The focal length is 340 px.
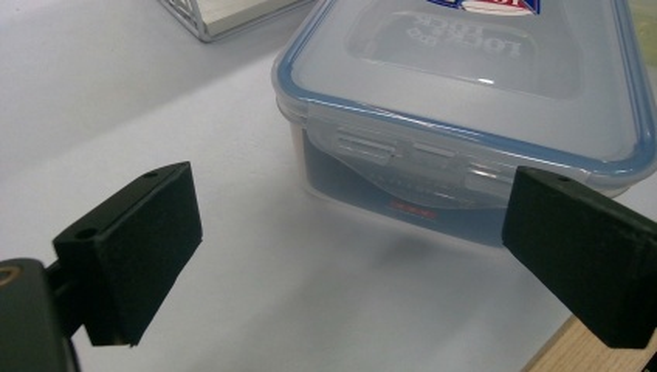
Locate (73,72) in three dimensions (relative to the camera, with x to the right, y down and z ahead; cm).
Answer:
(-17.2, -7.7, 22.6)

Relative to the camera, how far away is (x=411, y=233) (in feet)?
0.511

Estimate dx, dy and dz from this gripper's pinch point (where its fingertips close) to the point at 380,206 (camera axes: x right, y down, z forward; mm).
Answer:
(14, 3, 45)

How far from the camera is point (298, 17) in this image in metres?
0.264

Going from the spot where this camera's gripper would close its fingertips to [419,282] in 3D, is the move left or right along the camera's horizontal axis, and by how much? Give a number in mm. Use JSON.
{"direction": "right", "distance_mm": 28}

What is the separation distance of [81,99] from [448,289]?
238 mm

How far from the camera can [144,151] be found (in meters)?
0.186

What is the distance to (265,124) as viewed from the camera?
0.197 metres

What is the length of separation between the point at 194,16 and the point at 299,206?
173mm

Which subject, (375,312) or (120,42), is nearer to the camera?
(375,312)

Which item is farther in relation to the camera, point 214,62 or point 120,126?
point 214,62

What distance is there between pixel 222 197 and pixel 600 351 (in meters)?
0.173

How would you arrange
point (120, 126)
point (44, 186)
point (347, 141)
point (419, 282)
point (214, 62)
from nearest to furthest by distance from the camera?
point (347, 141), point (419, 282), point (44, 186), point (120, 126), point (214, 62)

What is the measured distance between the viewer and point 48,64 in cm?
23.1

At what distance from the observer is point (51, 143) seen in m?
0.189

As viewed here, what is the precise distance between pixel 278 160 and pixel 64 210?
107 millimetres

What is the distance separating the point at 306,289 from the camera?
0.140 metres

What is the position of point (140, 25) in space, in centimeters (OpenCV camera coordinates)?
(-14.6, -12.5, 26.0)

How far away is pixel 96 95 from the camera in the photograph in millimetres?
212

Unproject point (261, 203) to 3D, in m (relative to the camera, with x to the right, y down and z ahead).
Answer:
(-0.032, 0.009, 0.165)

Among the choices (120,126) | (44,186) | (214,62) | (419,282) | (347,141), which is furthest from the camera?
(214,62)

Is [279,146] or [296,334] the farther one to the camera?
[279,146]

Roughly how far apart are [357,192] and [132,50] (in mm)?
203

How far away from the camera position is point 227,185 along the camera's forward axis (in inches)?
6.77

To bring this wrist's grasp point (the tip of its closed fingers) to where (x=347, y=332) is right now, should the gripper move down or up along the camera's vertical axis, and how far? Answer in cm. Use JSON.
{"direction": "down", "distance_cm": 5.1}

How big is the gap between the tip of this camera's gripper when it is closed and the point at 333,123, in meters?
0.029

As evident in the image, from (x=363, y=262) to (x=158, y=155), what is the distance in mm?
125
